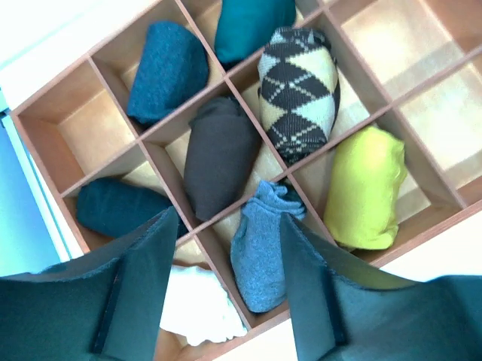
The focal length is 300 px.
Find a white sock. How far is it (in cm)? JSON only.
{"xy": [197, 310], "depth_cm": 22.5}
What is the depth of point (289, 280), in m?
0.12
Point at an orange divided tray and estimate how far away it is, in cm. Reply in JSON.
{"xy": [39, 162], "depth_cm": 24.5}
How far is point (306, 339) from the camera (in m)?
0.09
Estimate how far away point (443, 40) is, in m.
0.23
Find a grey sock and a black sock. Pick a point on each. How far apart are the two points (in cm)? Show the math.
Grey sock: at (263, 259), depth ≈ 21.2 cm
Black sock: at (218, 154), depth ≈ 21.8 cm
Gap in the image plane ≈ 8.3 cm
Depth gap = 21.8 − 21.2 = 0.6 cm
Straight-line distance = √(gap in the image plane² + depth gap²) = √(8.3² + 0.6²) = 8.3 cm
